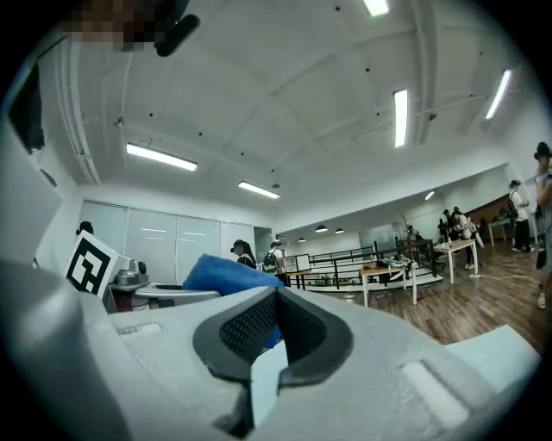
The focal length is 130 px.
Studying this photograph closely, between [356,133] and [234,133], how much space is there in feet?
9.14

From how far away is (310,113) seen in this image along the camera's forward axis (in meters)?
2.08

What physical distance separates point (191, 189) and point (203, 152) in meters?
1.02

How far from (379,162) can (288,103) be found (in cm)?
287.3

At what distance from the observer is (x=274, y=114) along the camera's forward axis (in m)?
2.10

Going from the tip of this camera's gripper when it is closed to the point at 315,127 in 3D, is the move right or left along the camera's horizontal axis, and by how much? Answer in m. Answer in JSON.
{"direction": "right", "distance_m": 0.808}

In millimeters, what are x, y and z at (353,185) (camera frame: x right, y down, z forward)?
(2159, -1046, 3371)

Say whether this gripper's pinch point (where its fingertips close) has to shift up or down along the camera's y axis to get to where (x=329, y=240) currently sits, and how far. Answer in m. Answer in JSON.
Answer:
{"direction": "down", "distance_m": 1.115}

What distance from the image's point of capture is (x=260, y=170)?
3.52 metres

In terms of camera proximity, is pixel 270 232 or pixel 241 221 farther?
pixel 270 232

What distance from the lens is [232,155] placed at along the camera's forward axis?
2863 millimetres

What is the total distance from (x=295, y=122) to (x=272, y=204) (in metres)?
3.25

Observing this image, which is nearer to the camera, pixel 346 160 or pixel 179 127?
pixel 179 127

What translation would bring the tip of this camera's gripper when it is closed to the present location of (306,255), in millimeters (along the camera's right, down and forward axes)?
(806, 897, 3444)

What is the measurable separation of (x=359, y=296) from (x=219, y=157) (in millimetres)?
4746

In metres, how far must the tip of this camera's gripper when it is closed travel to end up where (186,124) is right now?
3.17

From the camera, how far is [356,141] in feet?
8.73

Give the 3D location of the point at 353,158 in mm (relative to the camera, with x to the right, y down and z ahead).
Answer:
(2174, -1831, 3250)

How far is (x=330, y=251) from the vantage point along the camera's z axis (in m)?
7.49

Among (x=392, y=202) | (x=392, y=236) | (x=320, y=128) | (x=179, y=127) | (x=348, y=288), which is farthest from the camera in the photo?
(x=392, y=236)

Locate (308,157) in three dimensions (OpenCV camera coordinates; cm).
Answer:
(82.2, -177.1, 328.6)

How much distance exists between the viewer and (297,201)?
4504 mm

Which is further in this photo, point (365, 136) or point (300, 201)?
point (300, 201)

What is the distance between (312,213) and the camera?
161.73 inches

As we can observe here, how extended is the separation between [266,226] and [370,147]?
406.1cm

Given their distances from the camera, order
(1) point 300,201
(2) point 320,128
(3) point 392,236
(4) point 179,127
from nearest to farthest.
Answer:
(4) point 179,127, (2) point 320,128, (1) point 300,201, (3) point 392,236

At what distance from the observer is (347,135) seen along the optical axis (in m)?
2.55
